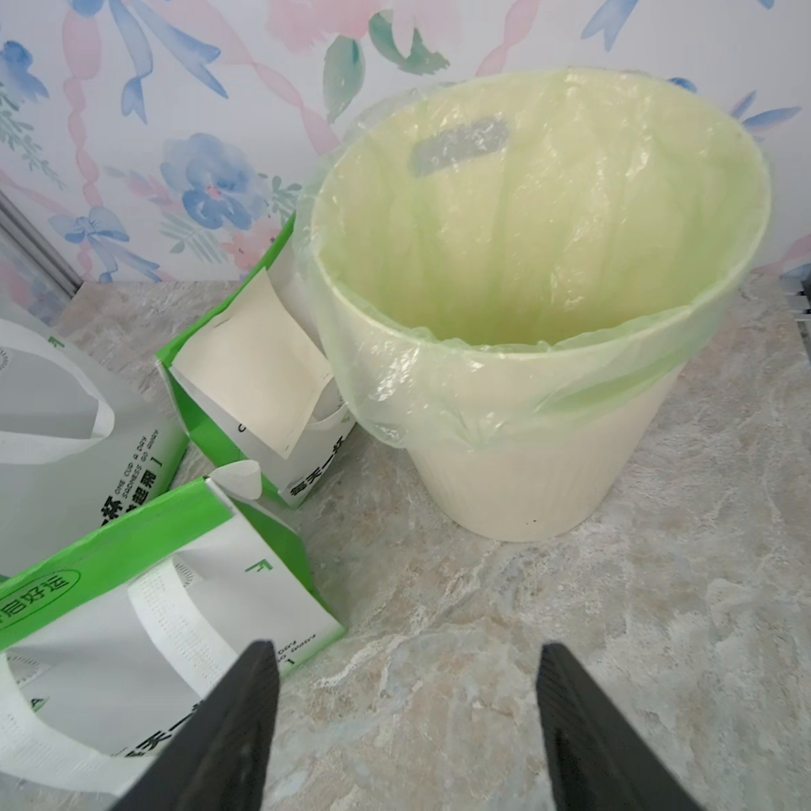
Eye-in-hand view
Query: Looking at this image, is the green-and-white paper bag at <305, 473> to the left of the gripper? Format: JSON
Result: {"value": true}
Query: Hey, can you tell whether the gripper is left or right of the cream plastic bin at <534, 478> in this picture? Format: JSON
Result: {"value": "left"}
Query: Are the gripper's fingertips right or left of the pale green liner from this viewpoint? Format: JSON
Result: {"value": "left"}
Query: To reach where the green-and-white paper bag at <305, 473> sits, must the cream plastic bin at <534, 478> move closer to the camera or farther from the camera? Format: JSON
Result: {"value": "farther"}
